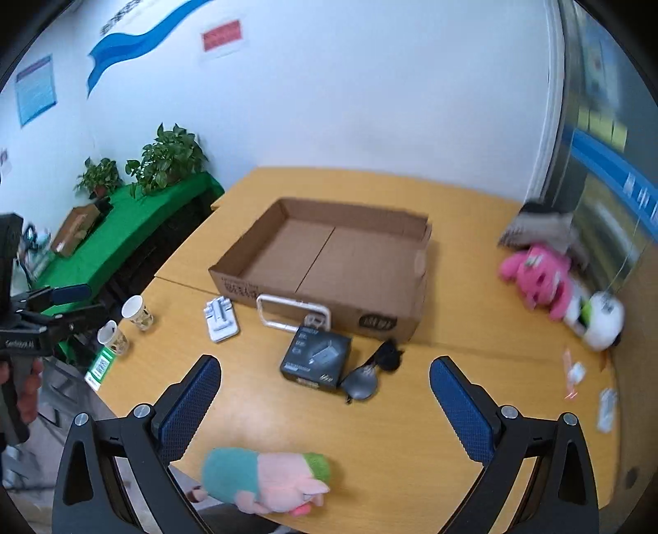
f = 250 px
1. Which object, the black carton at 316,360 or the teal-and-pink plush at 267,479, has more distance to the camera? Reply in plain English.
The black carton is the more distant one.
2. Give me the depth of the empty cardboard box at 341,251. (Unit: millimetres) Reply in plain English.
675 mm or so.
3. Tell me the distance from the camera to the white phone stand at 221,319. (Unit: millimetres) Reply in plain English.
I'd estimate 528 mm.
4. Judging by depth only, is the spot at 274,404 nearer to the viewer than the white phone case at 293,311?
Yes.
